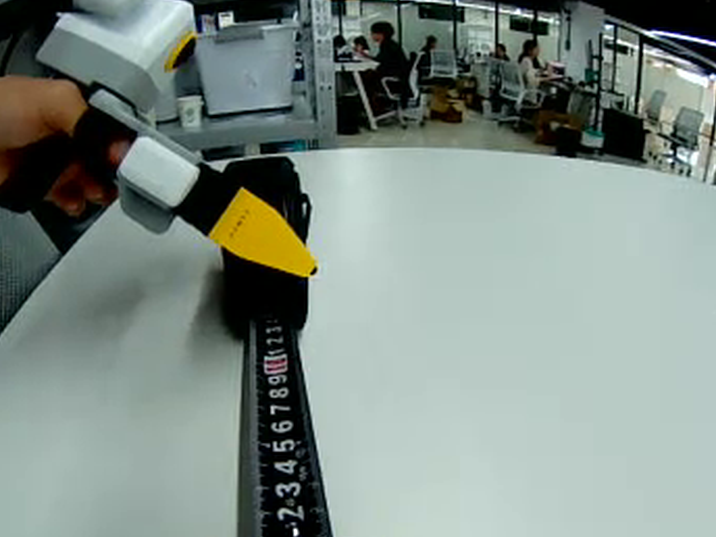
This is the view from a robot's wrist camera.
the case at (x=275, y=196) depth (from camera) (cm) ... 22.7
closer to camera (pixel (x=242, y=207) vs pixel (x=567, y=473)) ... pixel (x=567, y=473)
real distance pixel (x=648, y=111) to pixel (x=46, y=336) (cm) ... 620.5
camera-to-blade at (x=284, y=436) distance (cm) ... 14.3
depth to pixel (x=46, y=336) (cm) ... 23.6
